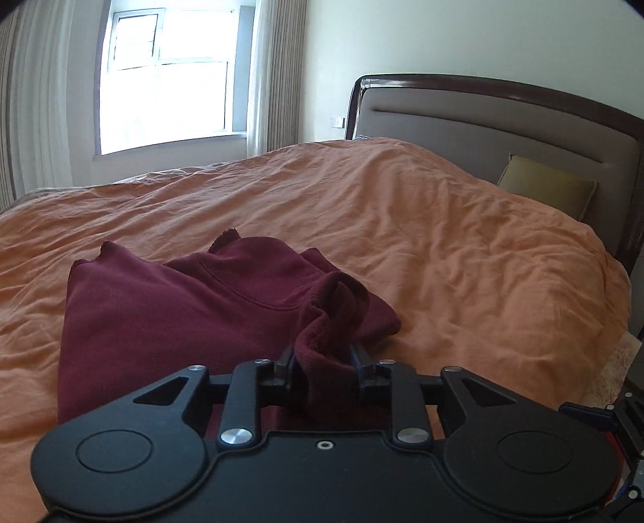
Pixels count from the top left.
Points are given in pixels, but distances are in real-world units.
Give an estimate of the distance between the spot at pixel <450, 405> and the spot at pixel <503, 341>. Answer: ~20.7 centimetres.
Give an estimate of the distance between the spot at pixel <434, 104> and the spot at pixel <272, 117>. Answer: ~166.5 centimetres.
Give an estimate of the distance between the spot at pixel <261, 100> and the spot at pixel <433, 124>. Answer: ~169.2 centimetres.
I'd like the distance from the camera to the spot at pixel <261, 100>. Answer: ~229.8 centimetres.
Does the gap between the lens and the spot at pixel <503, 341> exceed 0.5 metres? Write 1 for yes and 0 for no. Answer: 0
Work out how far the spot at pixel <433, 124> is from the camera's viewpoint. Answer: ~130.4 centimetres.
